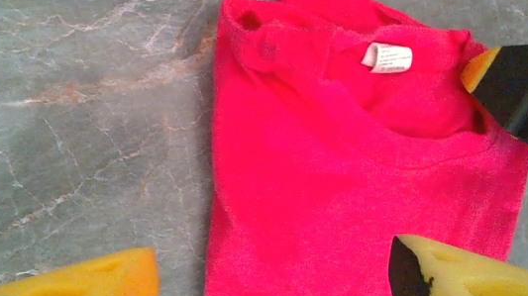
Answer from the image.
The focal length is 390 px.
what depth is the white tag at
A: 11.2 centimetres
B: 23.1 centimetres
B
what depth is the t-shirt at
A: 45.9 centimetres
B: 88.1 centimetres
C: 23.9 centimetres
C
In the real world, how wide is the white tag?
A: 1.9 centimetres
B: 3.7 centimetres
A
